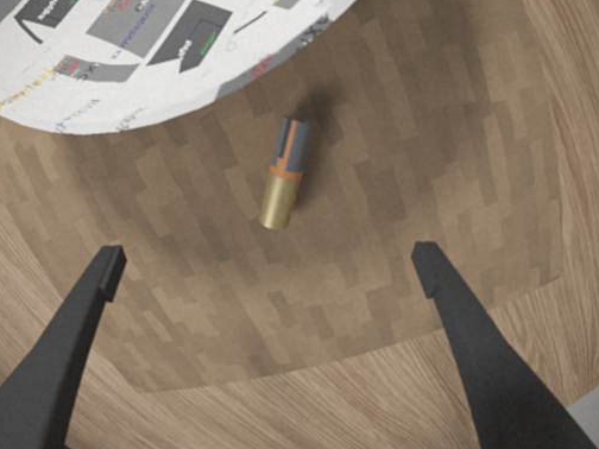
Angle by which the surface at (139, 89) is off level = 60 deg
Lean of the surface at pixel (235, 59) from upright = 28 deg
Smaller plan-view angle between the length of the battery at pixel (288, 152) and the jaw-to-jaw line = 77 deg
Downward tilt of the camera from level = 64 deg
